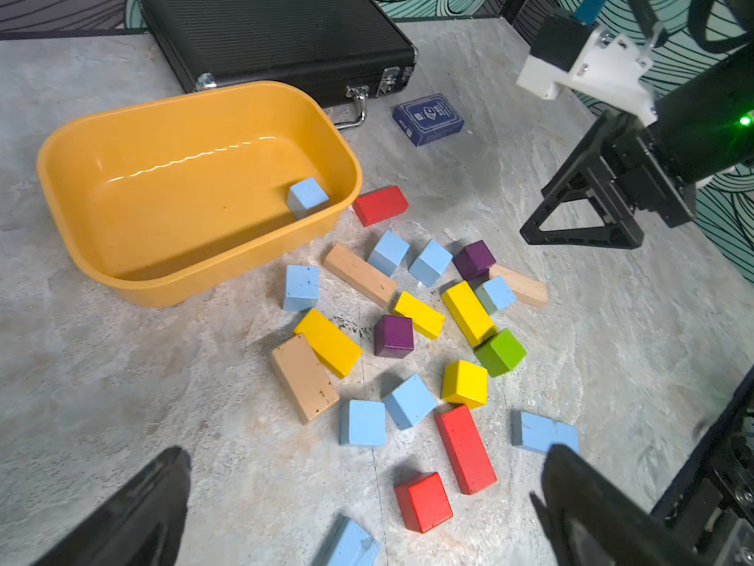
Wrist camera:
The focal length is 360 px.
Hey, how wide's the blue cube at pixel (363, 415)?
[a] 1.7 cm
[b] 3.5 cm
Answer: [b] 3.5 cm
